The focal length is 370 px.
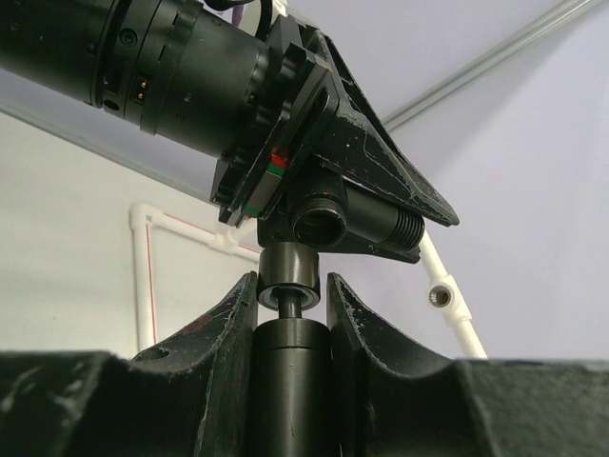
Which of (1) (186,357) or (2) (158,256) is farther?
(2) (158,256)

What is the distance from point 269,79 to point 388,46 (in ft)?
2.089

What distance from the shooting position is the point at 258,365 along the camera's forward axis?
0.066 m

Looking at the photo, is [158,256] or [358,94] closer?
[358,94]

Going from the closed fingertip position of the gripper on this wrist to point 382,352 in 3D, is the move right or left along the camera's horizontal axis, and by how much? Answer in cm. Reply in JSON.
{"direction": "right", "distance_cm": 1.9}

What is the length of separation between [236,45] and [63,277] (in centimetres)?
45.3

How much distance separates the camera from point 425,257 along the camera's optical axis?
0.529 m

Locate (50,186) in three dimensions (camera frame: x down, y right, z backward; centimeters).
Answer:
(-6.5, -35.9, -52.2)

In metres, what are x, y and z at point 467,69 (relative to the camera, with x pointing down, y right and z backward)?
(-0.342, 0.346, -0.783)

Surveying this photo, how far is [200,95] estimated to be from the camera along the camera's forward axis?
146 mm

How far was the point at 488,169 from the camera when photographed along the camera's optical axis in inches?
28.73

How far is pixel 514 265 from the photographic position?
26.10 inches

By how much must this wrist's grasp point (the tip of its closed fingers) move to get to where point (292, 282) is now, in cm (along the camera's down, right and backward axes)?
(-0.3, 0.0, 2.3)

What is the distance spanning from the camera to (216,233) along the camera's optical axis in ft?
2.486

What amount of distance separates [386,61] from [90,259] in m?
0.620

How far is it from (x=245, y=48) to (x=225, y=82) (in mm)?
18

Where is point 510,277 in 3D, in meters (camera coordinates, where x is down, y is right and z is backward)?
(0.082, 0.369, -0.662)

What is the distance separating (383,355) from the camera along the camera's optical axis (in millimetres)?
73

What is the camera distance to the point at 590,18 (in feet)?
2.307

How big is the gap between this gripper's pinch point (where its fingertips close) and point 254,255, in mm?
713

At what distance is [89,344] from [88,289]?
0.243ft

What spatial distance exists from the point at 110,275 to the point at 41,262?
9.2 centimetres

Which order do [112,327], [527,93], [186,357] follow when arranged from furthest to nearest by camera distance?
[527,93] → [112,327] → [186,357]

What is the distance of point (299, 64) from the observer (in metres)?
0.131

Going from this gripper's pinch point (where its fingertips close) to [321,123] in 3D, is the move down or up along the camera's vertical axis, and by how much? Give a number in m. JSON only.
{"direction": "up", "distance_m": 0.058}

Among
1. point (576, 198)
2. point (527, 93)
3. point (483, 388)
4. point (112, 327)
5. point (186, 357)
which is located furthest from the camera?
point (527, 93)
